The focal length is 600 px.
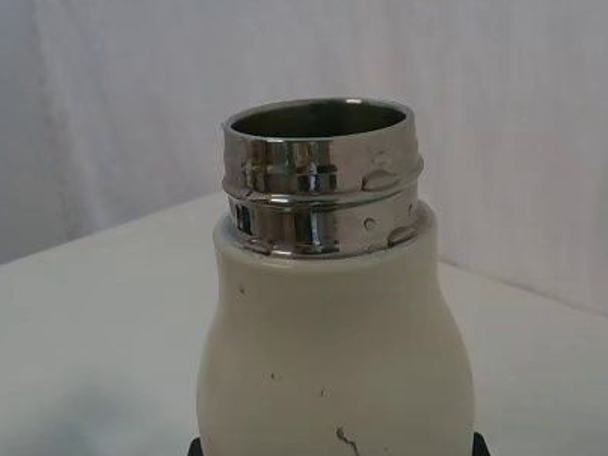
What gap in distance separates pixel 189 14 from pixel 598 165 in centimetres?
47.6

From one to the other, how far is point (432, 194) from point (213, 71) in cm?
30.7

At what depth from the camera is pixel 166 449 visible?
354mm

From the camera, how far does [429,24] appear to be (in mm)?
484

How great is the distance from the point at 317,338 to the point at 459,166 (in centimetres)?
41.8

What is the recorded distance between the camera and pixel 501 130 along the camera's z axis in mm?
468

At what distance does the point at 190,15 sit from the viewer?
689mm

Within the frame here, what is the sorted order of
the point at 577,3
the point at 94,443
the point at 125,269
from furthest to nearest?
the point at 125,269
the point at 577,3
the point at 94,443

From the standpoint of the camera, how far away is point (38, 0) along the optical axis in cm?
91.4

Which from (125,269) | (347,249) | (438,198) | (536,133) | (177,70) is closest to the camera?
(347,249)

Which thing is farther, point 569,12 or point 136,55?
point 136,55

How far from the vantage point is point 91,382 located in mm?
421

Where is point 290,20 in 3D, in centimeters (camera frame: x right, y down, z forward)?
(-1.3, -20.0, 58.7)

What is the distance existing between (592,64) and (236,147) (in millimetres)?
366

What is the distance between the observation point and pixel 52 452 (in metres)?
0.36

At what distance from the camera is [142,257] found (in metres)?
0.62

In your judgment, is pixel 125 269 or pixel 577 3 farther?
pixel 125 269

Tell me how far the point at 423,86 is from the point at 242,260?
1.385 feet

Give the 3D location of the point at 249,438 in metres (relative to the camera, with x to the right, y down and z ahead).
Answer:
(-0.012, 0.046, 0.126)

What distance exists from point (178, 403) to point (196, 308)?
0.418 ft

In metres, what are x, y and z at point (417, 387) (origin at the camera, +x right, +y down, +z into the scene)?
(0.024, 0.034, 0.123)

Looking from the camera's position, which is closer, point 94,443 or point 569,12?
point 94,443

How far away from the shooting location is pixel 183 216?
0.72m
